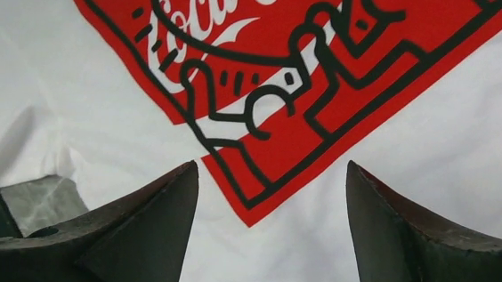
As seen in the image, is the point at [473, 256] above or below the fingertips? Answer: below
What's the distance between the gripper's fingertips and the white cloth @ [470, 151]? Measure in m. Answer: about 0.154 meters
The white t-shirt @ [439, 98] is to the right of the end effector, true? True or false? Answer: true
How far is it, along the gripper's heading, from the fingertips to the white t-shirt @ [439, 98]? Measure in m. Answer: about 0.084 meters
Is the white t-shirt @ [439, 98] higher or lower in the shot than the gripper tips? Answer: higher
